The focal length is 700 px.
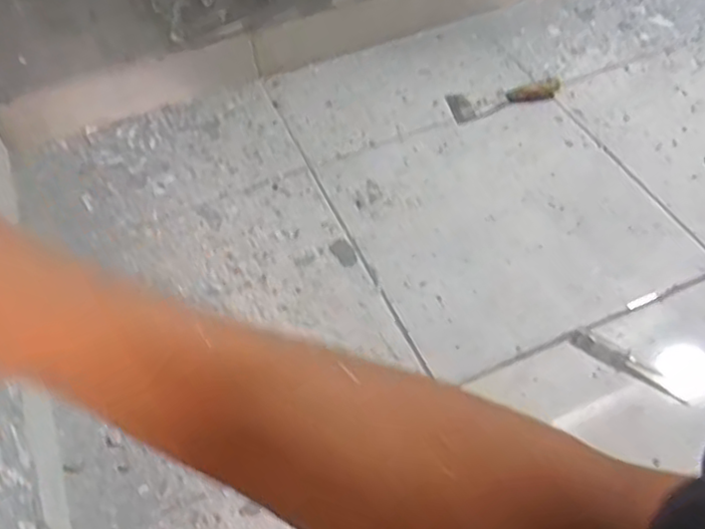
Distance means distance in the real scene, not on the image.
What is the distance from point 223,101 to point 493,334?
0.584 metres

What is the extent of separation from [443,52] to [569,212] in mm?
378

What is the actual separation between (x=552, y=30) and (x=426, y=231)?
1.700 feet

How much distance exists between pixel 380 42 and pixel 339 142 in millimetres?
242

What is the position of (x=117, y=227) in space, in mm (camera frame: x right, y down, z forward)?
(-323, -51, 967)

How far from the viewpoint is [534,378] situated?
806mm

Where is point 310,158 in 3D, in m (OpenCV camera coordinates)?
(-0.062, -0.156, 1.030)

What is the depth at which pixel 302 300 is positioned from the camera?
883 millimetres

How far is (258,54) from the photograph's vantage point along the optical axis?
1115 millimetres

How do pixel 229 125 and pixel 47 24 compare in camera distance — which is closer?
pixel 47 24

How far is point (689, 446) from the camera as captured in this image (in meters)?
0.746

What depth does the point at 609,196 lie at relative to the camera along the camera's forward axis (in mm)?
959

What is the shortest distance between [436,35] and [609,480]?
1019 mm

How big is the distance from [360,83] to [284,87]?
125 mm

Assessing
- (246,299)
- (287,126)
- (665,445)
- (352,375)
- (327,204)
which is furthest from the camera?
(287,126)

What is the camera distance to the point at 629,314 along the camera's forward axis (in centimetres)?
82.0

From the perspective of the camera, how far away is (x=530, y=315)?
0.841 meters

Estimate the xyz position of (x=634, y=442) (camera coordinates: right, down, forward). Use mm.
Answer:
(303, 190, 757)

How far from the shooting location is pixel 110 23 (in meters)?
0.987

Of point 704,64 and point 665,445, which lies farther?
point 704,64

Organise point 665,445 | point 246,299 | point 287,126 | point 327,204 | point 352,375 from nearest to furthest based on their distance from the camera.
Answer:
1. point 352,375
2. point 665,445
3. point 246,299
4. point 327,204
5. point 287,126

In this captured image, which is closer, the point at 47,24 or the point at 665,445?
the point at 665,445

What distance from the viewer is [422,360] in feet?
2.689
